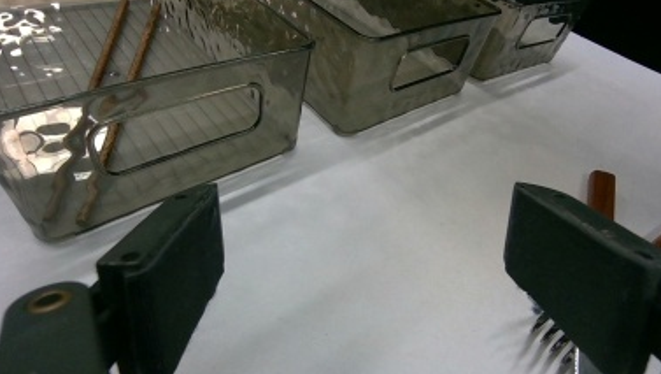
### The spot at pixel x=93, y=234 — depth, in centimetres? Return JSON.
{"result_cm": 18.8}

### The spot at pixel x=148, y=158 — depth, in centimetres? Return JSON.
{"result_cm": 22.4}

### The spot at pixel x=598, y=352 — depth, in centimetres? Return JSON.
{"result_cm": 7.3}

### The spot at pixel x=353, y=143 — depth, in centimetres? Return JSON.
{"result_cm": 27.2}

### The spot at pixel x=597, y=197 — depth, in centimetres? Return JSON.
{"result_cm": 26.1}

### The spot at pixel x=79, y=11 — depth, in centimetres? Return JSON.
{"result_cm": 32.9}

